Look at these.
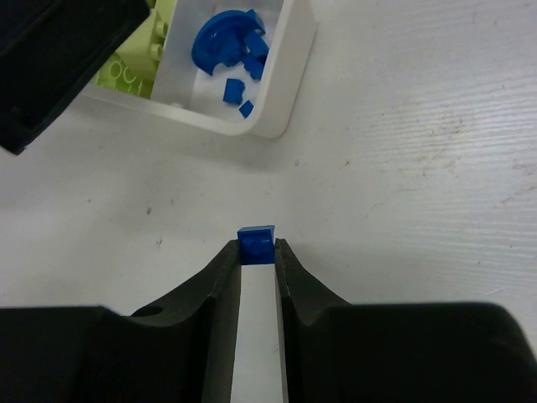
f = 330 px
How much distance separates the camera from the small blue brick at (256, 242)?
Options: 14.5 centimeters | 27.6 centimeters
14.5 centimeters
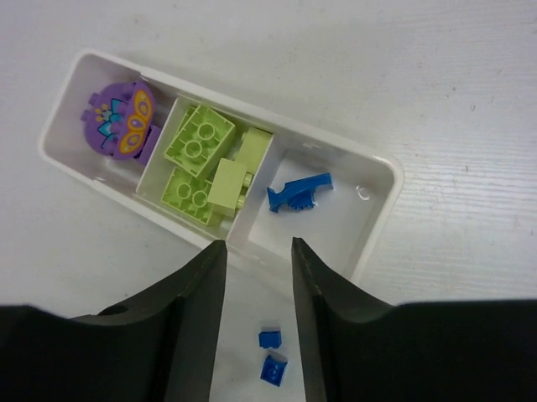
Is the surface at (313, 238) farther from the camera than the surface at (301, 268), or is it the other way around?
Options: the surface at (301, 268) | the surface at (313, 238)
the surface at (313, 238)
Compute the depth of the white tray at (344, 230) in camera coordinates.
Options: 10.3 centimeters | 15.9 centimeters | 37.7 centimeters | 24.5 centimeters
24.5 centimeters
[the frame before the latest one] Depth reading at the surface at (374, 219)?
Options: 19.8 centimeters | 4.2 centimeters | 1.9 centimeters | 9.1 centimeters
19.8 centimeters
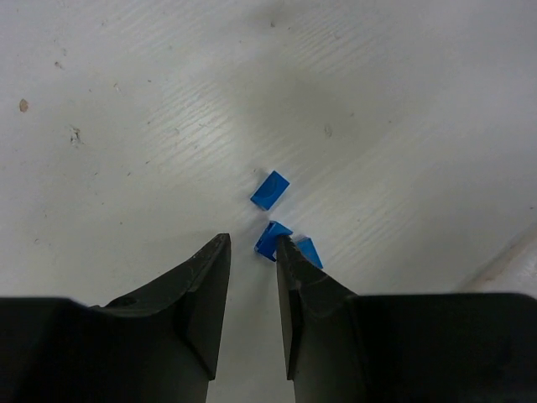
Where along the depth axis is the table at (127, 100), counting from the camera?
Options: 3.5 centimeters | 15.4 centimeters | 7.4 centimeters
15.4 centimeters
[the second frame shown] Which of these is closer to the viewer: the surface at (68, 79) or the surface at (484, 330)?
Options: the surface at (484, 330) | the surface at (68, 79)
the surface at (484, 330)
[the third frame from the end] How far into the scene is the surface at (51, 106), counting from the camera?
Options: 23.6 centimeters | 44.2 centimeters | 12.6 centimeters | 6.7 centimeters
12.6 centimeters
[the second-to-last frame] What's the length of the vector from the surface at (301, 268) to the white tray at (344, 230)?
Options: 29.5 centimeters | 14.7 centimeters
14.7 centimeters
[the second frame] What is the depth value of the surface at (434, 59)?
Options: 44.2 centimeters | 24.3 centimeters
24.3 centimeters
